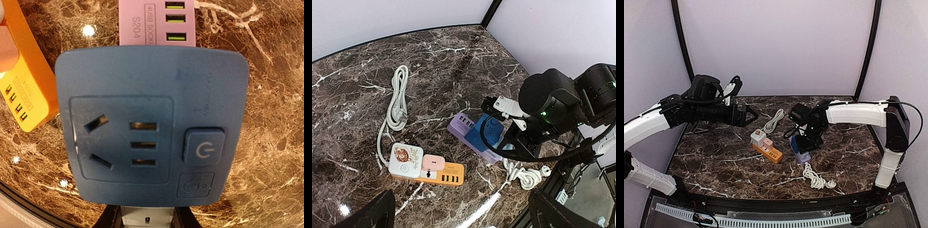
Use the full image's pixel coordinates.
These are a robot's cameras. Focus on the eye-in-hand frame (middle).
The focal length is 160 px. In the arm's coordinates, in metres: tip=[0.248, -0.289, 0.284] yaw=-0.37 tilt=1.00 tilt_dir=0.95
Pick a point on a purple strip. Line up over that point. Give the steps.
Purple strip: at (460, 124)
Where the gripper would land: (418, 200)
Offset right in the picture: about 0.086 m
Offset up in the picture: about 0.186 m
Picture right, in the arm's axes = (cos(yaw), sin(yaw)) = (cos(-0.37), sin(-0.37)) = (0.932, -0.362)
Picture up, in the arm's axes = (-sin(yaw), cos(yaw)) = (0.362, 0.932)
Move = offset right * picture right + offset up * picture up = 0.086 * (0.932, -0.362) + 0.186 * (0.362, 0.932) = (0.147, 0.142) m
Target = tip + move = (0.248, -0.289) + (0.147, 0.142) = (0.395, -0.147) m
Length of the move = sqrt(0.147^2 + 0.142^2) = 0.204 m
Lined up to begin with (within 0.02 m)? 0.204 >= 0.02, so no
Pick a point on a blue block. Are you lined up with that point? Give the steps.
Blue block: at (487, 134)
Where the gripper would land: (418, 200)
Offset right in the picture: about 0.126 m
Offset up in the picture: about 0.139 m
Picture right, in the arm's axes = (cos(yaw), sin(yaw)) = (cos(-0.37), sin(-0.37)) = (0.932, -0.362)
Picture up, in the arm's axes = (-sin(yaw), cos(yaw)) = (0.362, 0.932)
Move = offset right * picture right + offset up * picture up = 0.126 * (0.932, -0.362) + 0.139 * (0.362, 0.932) = (0.168, 0.084) m
Target = tip + move = (0.248, -0.289) + (0.168, 0.084) = (0.416, -0.205) m
Length of the move = sqrt(0.168^2 + 0.084^2) = 0.188 m
Lined up (within 0.02 m)? 0.188 >= 0.02, so no
